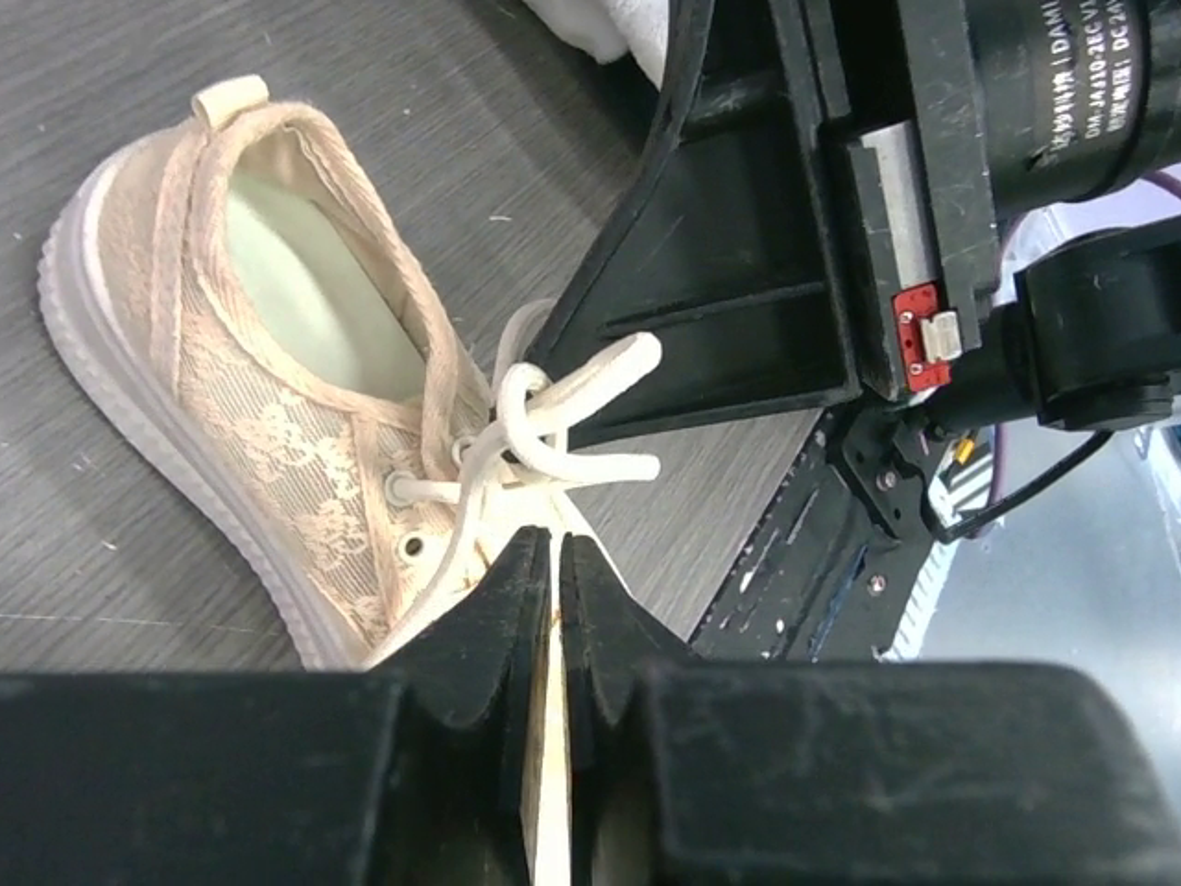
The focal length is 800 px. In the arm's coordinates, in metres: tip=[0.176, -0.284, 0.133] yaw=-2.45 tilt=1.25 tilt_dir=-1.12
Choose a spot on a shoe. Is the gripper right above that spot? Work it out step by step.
Shoe: pixel (251, 333)
Going straight down, the gripper lands at: (412, 577)
Error right in the picture ≈ -0.048 m
Error up in the picture ≈ 0.046 m
Picture right, in the arm's axes = (cos(yaw), sin(yaw)) = (cos(-2.45), sin(-2.45)) = (-0.770, -0.638)
Picture up, in the arm's axes = (-sin(yaw), cos(yaw)) = (0.638, -0.770)
Move = error right × picture right + error up × picture up = -0.048 × (-0.770, -0.638) + 0.046 × (0.638, -0.770) = (0.066, -0.005) m
Target = tip + move = (0.176, -0.284) + (0.066, -0.005) = (0.242, -0.289) m
Length of the move = √(0.066² + (-0.005)²) = 0.066 m
Lined up (within 0.02 m)? 0.066 ≥ 0.02, so no
